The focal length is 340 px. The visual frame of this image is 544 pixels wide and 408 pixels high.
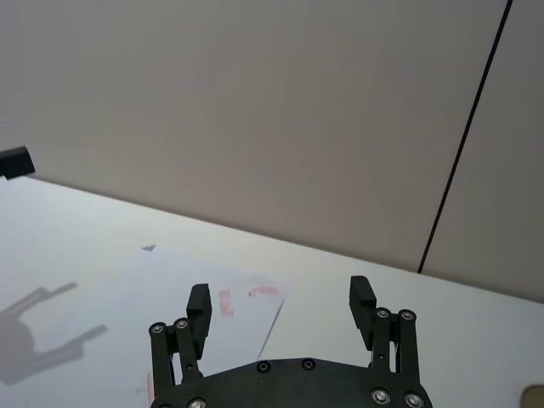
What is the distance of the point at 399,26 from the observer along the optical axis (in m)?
0.326

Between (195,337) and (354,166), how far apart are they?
31.5 cm

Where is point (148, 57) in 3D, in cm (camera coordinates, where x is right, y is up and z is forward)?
(-15.8, 19.0, 43.0)

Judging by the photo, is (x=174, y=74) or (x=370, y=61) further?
(x=174, y=74)

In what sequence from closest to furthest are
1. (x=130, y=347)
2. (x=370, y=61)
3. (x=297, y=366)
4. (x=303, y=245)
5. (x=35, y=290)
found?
(x=297, y=366) → (x=130, y=347) → (x=370, y=61) → (x=35, y=290) → (x=303, y=245)

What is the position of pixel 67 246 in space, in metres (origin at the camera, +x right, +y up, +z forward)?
(-0.274, -0.058, 0.448)

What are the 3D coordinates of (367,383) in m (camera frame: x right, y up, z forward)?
(0.030, -0.056, 0.103)

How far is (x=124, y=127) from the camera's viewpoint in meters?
0.497

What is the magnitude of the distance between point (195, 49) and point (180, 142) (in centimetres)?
12.8

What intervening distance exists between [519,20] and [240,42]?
10.66 inches

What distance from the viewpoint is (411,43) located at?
329mm

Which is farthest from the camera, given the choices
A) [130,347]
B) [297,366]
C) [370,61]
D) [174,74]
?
[174,74]

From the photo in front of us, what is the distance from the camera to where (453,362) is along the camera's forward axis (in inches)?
12.85

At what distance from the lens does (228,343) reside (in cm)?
33.2

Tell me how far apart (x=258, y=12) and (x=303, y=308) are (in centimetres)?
33.3

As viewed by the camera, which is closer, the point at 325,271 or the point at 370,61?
the point at 370,61

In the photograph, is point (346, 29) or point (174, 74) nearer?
point (346, 29)

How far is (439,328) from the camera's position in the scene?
36.4 cm

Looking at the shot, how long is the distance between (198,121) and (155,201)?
0.560 feet

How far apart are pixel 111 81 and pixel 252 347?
1.308 feet

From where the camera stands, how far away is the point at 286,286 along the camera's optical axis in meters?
0.411

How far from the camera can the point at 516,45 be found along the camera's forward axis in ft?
0.992

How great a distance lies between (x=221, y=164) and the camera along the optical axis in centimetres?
47.3
